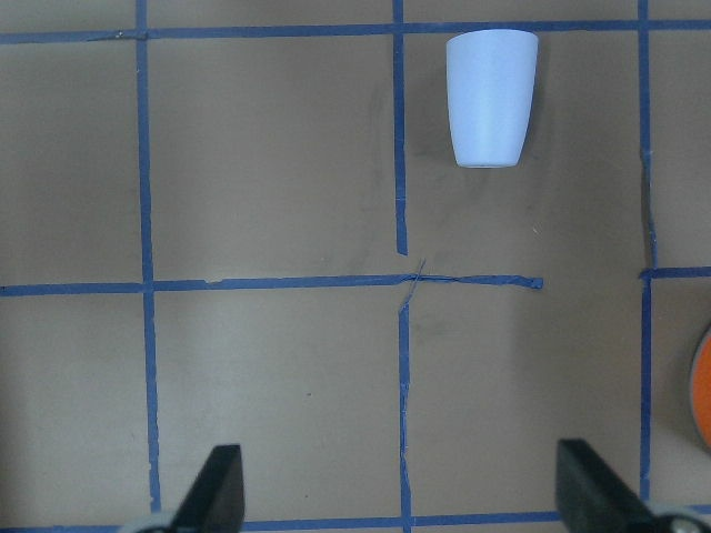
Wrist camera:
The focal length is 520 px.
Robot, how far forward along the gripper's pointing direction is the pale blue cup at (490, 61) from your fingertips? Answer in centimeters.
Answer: Roughly 29.4 centimeters
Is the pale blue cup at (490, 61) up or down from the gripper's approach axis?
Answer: Up
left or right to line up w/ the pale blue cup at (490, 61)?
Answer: Right
